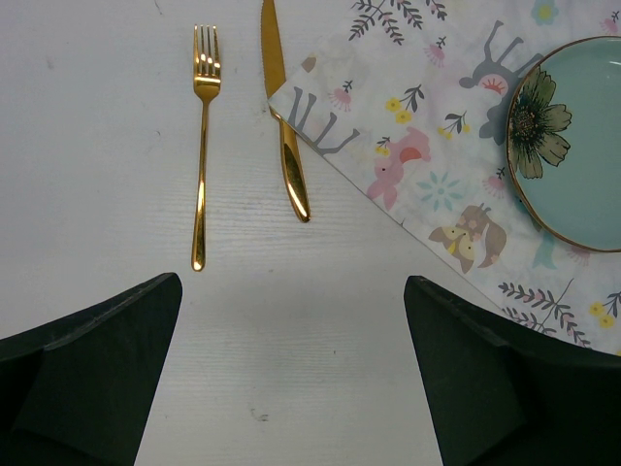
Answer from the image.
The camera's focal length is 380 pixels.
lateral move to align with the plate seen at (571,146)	right: 25.4 centimeters
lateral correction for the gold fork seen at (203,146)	left
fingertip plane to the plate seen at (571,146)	21.1 centimeters
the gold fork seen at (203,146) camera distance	33.5 centimeters
